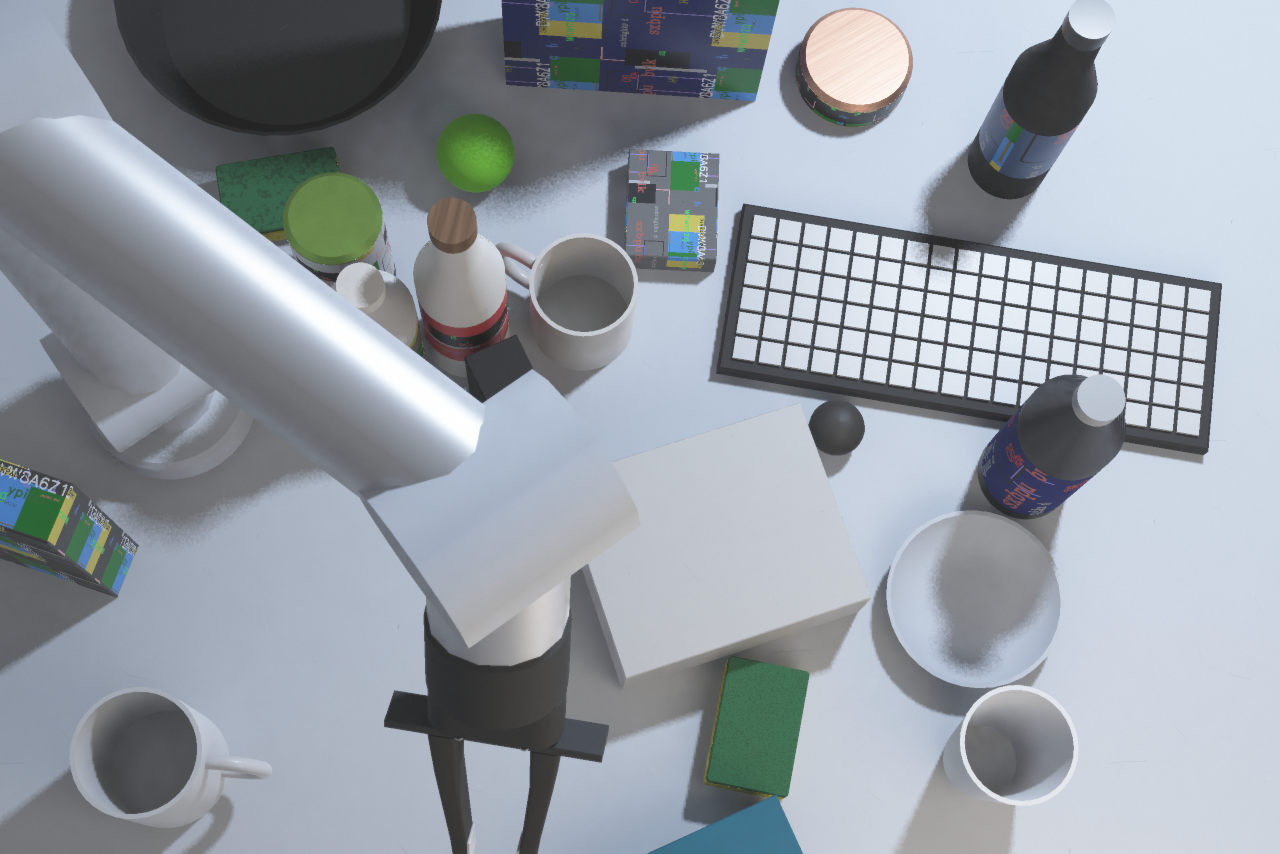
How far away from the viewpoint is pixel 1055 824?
1.284 meters

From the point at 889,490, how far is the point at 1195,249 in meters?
0.302

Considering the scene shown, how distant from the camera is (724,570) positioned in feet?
4.130

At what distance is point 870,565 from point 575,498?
1.779 ft

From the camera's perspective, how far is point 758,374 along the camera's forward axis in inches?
52.96

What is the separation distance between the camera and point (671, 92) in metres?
1.407

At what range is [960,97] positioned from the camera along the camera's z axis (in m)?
1.424

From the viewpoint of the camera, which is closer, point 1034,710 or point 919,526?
point 1034,710

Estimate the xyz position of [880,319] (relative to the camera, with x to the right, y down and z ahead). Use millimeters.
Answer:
(174, -78, 1356)

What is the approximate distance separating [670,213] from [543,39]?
15.3cm

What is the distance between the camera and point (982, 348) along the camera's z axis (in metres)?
1.354

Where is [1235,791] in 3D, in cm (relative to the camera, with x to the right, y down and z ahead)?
(41.2, 25.2, 129.5)

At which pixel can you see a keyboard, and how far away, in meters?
[964, 323], 1.361 meters

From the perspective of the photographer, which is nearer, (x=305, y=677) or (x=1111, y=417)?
(x=1111, y=417)

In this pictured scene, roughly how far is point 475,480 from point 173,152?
0.669m

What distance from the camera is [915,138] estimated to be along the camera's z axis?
141.3cm

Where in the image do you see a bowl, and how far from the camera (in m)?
(975, 599), 1.318 m

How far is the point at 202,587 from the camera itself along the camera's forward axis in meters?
1.300

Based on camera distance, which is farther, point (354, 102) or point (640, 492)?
point (354, 102)
